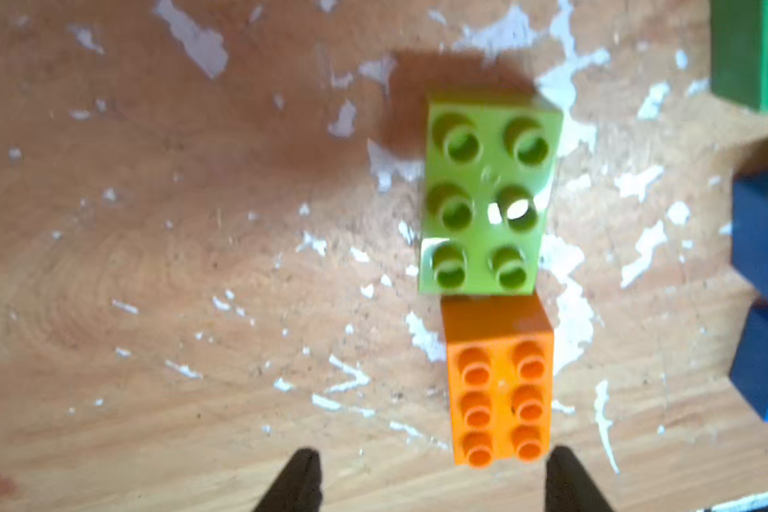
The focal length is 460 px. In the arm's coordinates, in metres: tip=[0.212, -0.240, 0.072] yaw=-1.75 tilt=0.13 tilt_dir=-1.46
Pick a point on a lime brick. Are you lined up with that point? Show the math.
Lime brick: at (485, 191)
Spot straight below the gripper: (409, 303)
Gap right in the image ~ 0.017 m
Gap up in the image ~ 0.044 m
Image right, in the arm's axes = (cos(yaw), sin(yaw)) = (cos(-1.75), sin(-1.75)) = (-0.178, -0.984)
Image up, in the arm's axes = (-sin(yaw), cos(yaw)) = (0.984, -0.178)
Move = gap right * image right + gap up * image up = 0.017 * (-0.178, -0.984) + 0.044 * (0.984, -0.178) = (0.040, -0.025) m
New position = tip + move = (0.212, -0.240) + (0.040, -0.025) = (0.252, -0.265) m
Distance to move = sqrt(0.040**2 + (-0.025)**2) = 0.047 m
Lined up (within 0.02 m)? 0.047 >= 0.02, so no
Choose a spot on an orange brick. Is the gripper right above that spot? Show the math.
Orange brick: at (499, 382)
Spot straight below the gripper: (409, 303)
Gap right in the image ~ 0.025 m
Gap up in the image ~ -0.015 m
Image right, in the arm's axes = (cos(yaw), sin(yaw)) = (cos(-1.75), sin(-1.75)) = (-0.178, -0.984)
Image up, in the arm's axes = (-sin(yaw), cos(yaw)) = (0.984, -0.178)
Move = gap right * image right + gap up * image up = 0.025 * (-0.178, -0.984) + (-0.015) * (0.984, -0.178) = (-0.019, -0.022) m
New position = tip + move = (0.212, -0.240) + (-0.019, -0.022) = (0.193, -0.262) m
Distance to move = sqrt((-0.019)**2 + (-0.022)**2) = 0.029 m
Lined up (within 0.02 m)? 0.029 >= 0.02, so no
